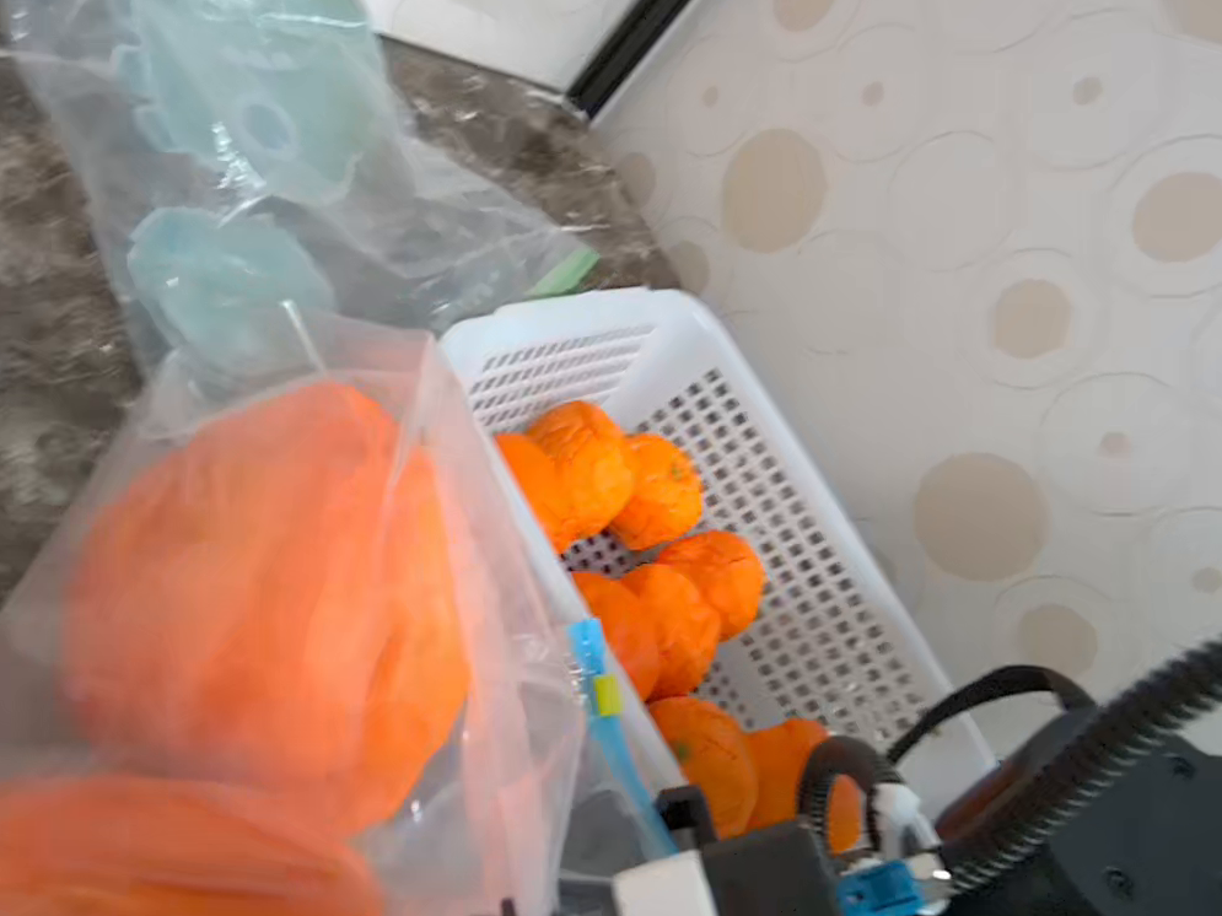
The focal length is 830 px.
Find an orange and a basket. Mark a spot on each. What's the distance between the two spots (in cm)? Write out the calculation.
Orange: pixel (714, 559), depth ~ 47.9 cm
Basket: pixel (836, 661), depth ~ 50.8 cm
Offset in the image plane ~ 10.3 cm
Depth offset = 50.8 - 47.9 = 2.9 cm
Distance = sqrt(offset in the image plane**2 + depth offset**2) = sqrt(10.3**2 + 2.9**2) = 10.7 cm
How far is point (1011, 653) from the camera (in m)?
0.709
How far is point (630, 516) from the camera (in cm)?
48.1
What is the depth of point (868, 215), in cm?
74.1
